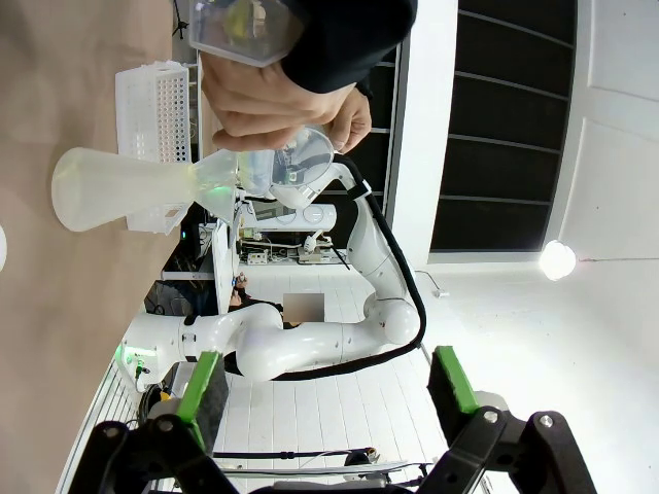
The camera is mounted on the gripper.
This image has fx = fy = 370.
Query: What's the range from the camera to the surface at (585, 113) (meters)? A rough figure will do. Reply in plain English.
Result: 4.1 meters.
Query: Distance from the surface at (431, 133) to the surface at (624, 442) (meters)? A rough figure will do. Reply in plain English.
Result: I get 4.2 meters.
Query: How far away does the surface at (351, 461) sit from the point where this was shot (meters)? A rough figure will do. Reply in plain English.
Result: Approximately 1.3 meters.
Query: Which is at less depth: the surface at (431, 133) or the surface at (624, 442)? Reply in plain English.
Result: That's the surface at (624, 442).
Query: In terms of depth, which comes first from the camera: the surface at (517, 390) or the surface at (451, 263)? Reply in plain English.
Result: The surface at (517, 390), it seems.
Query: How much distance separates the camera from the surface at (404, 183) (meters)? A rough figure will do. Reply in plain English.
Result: About 4.9 meters.
